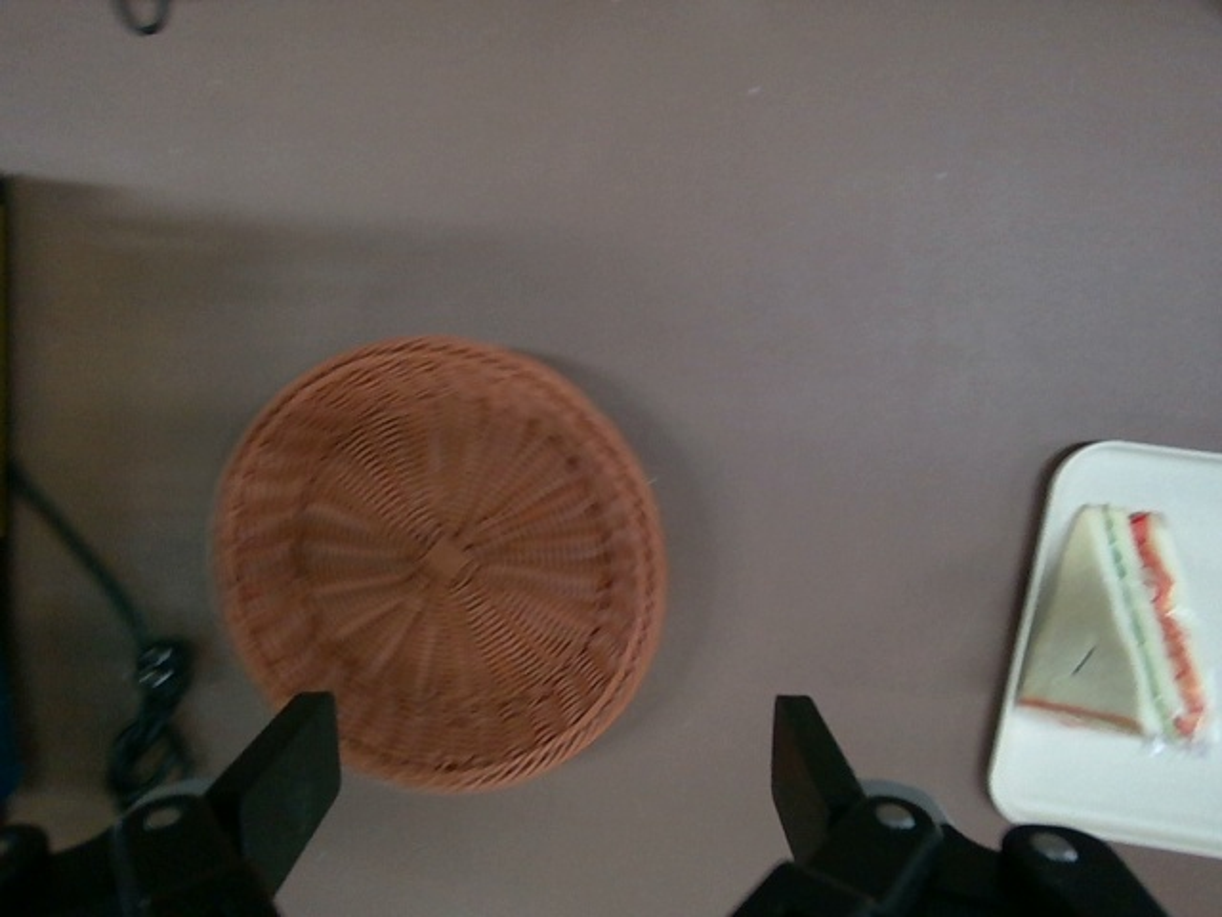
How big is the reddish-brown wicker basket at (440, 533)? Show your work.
Real size: about 28.9 cm
Edges: (440, 339), (440, 789)
Size in the image = 789 - 339 = 450 px
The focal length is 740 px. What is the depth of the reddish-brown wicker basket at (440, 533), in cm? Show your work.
Depth = focal length * real size / size in the image = 740 * 28.9 / 450 = 47.5 cm
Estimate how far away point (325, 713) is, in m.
0.14
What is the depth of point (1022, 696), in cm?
48.8
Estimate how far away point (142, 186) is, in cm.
50.1
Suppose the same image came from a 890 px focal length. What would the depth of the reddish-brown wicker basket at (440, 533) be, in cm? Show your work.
Depth = focal length * real size / size in the image = 890 * 28.9 / 450 = 57.2 cm
